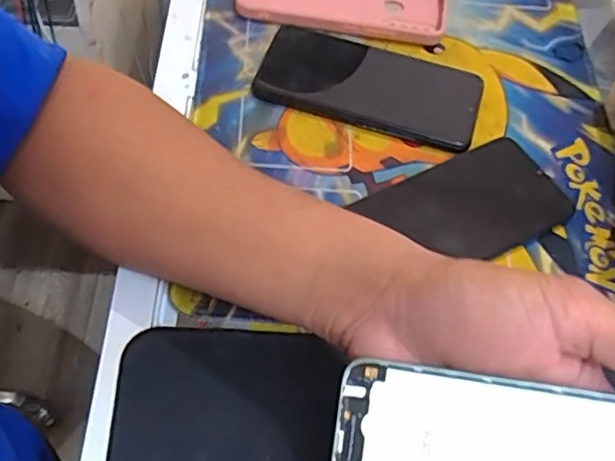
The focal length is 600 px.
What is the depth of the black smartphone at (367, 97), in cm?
44.0
